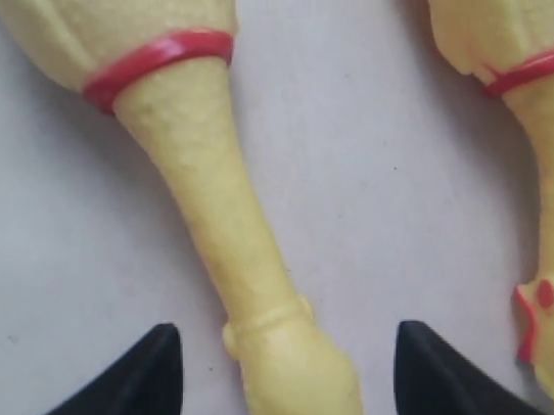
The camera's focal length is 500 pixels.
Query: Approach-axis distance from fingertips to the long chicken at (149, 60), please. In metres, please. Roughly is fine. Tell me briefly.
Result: Roughly 0.05 metres.
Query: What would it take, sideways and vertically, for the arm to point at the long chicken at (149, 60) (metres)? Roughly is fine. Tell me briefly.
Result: That's 0.04 metres left and 0.06 metres up.
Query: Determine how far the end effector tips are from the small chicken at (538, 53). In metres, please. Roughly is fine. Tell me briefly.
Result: Around 0.15 metres to the small chicken at (538, 53).
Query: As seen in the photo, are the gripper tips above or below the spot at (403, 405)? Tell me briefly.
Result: The gripper tips appear above the spot at (403, 405) in the photo.
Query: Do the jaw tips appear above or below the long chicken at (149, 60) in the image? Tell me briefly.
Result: The jaw tips appear below the long chicken at (149, 60) in the image.
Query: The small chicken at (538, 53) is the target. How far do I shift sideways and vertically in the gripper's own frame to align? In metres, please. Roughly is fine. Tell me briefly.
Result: The gripper should go 0.10 metres right and 0.07 metres up.
